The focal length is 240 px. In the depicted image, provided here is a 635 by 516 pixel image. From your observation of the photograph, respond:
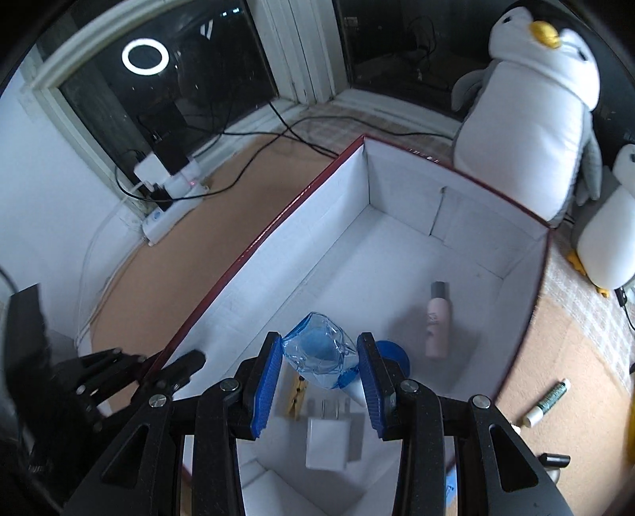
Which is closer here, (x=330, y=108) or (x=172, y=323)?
(x=172, y=323)

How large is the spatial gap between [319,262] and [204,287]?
148 mm

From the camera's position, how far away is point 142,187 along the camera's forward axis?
1.014 ft

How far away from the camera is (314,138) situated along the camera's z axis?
37.8 cm

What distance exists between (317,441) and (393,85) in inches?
22.31

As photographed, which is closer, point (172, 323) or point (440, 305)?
point (440, 305)

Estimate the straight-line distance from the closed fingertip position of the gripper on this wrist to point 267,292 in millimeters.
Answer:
103

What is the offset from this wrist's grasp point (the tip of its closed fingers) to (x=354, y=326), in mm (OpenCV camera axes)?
(34, 11, 101)

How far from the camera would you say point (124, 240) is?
329 mm

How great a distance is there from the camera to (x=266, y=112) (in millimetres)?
427

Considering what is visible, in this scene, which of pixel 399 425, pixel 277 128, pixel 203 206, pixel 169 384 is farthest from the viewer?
pixel 277 128

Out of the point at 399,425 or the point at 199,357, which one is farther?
the point at 199,357

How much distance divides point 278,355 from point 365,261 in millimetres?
174

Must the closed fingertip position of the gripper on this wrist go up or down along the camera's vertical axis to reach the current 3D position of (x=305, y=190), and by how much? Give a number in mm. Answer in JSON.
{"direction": "up", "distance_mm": 102}

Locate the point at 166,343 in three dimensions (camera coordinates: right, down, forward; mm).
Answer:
(-194, 86, 261)

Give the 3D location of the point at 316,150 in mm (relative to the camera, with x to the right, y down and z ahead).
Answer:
(-4, -203, 359)

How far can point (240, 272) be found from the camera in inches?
6.67

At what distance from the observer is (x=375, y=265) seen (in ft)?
0.831

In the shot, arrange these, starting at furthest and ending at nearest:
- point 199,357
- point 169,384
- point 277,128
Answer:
1. point 277,128
2. point 199,357
3. point 169,384

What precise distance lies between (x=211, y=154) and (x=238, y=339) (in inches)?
14.35

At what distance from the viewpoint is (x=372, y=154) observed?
0.213 m

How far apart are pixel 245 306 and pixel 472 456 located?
0.190 metres

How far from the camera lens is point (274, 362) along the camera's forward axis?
100mm

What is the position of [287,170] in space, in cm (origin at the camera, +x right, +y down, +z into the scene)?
(-4.7, -16.2, 35.0)

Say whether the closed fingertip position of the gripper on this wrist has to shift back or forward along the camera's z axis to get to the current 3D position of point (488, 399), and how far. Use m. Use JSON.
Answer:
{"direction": "back", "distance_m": 0.067}

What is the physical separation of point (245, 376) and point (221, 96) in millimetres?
505

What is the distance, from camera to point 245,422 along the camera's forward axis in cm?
6.3
